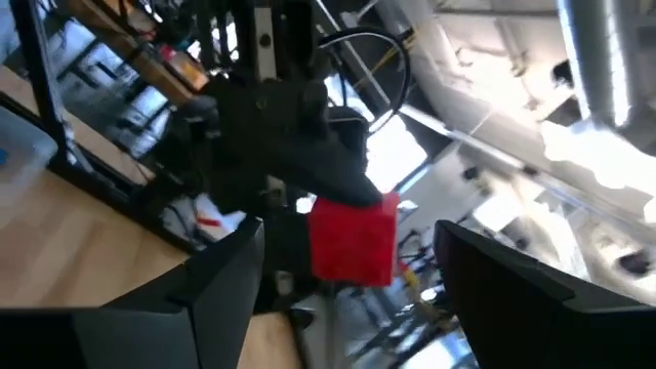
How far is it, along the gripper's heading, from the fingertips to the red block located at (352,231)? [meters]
0.016 meters
